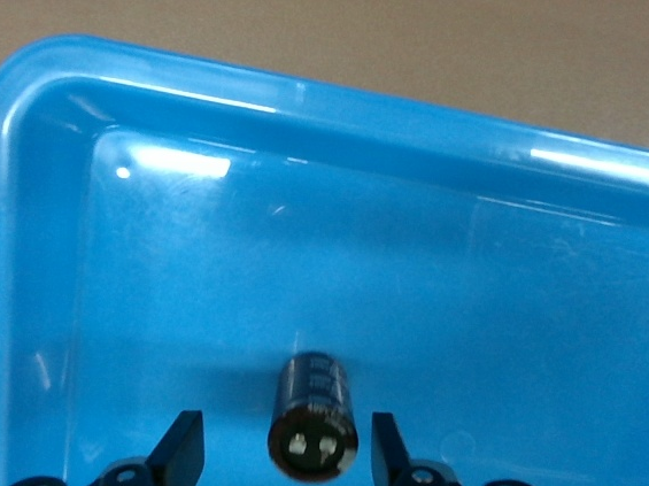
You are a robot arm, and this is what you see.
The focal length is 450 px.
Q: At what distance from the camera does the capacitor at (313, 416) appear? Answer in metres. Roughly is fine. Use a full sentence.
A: The capacitor at (313, 416) sits 0.15 m from the camera.
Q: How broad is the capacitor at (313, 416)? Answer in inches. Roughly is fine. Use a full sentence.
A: The capacitor at (313, 416) has a width of 1 in.
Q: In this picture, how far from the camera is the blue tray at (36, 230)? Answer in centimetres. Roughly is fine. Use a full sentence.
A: The distance from the camera to the blue tray at (36, 230) is 16 cm.
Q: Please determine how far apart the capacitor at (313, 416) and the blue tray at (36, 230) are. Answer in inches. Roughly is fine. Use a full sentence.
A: The segment joining the capacitor at (313, 416) and the blue tray at (36, 230) has a length of 5 in.
